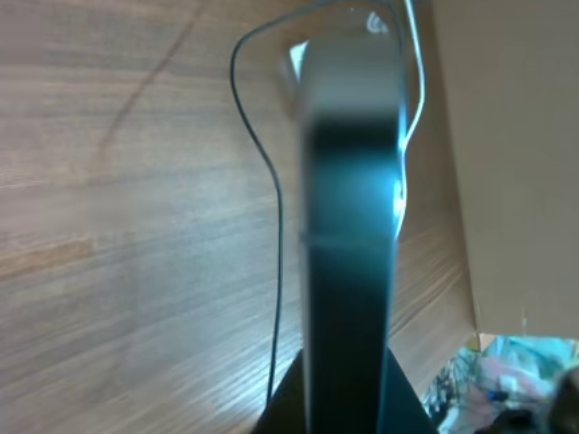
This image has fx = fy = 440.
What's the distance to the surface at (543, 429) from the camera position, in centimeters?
16.8 cm.
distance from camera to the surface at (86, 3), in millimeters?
403 mm.
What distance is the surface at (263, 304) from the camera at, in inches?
20.5 in.
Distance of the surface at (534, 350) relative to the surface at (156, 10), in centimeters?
240.5 cm.
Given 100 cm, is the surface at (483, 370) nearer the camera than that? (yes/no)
No.
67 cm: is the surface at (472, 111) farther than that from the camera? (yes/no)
Yes.
